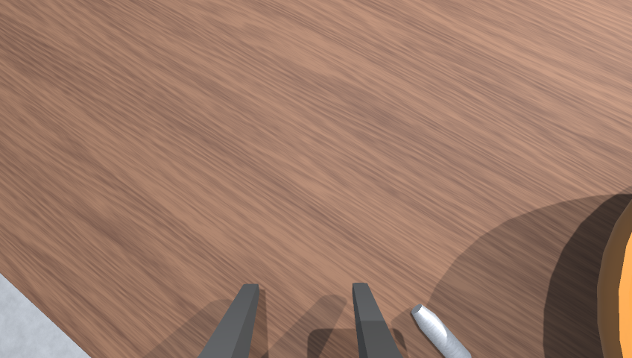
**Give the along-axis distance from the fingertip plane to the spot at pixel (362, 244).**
1.8 cm

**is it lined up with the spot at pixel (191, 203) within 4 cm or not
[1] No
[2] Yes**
[1]

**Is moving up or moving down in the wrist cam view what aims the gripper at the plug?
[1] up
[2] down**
[2]

